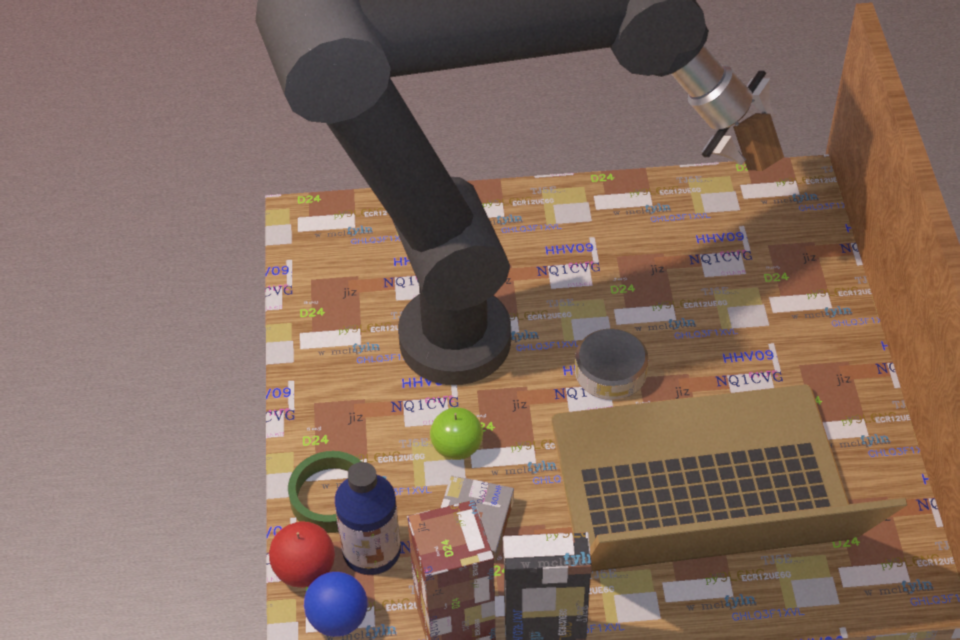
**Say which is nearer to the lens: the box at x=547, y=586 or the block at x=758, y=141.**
The box

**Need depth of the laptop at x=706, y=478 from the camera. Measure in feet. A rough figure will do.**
6 feet

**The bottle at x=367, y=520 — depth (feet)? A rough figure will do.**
6 feet

